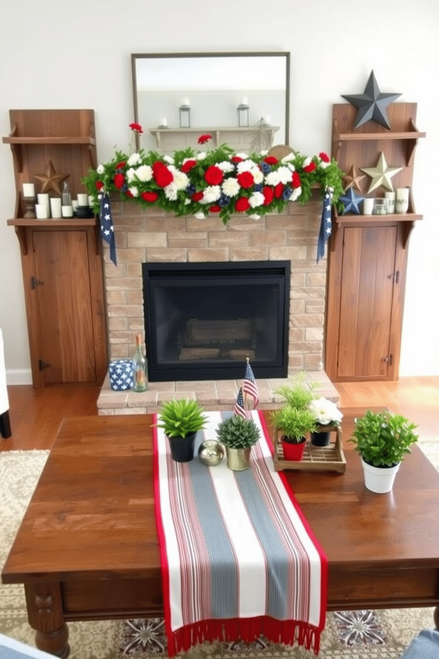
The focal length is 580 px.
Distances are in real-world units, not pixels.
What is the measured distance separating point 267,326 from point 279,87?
149 centimetres

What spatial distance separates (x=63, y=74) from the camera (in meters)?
3.51

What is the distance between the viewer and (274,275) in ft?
11.9

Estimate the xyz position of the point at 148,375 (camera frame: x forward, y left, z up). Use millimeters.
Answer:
(3725, 459, -296)

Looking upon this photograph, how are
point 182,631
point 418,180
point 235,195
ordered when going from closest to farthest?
1. point 182,631
2. point 235,195
3. point 418,180

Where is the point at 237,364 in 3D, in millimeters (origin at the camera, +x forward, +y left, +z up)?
(3748, -119, -229)

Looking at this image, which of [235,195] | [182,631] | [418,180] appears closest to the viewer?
[182,631]

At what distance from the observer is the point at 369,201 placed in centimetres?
364

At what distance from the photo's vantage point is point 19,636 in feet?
6.33

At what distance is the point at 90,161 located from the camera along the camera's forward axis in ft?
11.8

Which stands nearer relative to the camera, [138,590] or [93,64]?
[138,590]

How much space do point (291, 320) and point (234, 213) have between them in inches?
31.1

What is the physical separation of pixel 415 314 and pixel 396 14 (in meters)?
1.90

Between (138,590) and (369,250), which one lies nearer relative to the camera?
(138,590)

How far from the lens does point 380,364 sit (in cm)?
404

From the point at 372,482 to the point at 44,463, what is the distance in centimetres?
181

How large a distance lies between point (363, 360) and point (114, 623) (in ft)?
8.47

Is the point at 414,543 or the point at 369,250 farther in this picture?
the point at 369,250

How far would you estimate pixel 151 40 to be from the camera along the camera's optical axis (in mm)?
3475

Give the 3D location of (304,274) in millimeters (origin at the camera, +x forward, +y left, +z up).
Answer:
(3639, -538, 348)

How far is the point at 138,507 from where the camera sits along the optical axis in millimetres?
1792

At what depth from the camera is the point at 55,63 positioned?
137 inches

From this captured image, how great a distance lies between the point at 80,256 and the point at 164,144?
91 cm
